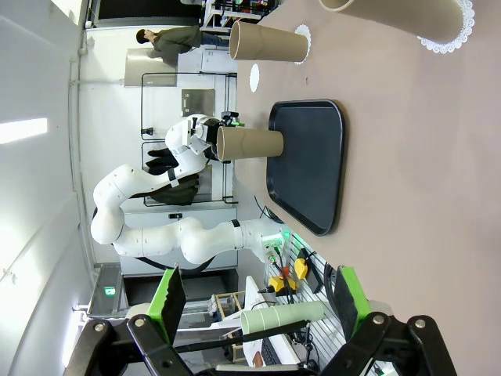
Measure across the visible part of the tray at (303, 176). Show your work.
Physical span: about 26.3 cm
Edges: (302, 223), (308, 100)
Span in pixels = sqrt((308 - 302)^2 + (223 - 100)^2) = 123 px
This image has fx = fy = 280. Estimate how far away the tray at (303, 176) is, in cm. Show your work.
Distance from the camera = focal length * physical span / span in pixels = 280 * 26.3 / 123 = 59.9 cm
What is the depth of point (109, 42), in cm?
346.2
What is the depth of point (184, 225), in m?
0.99
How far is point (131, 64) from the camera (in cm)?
367.6
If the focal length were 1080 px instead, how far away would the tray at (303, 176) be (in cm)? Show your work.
Distance from the camera = focal length * physical span / span in pixels = 1080 * 26.3 / 123 = 230.9 cm
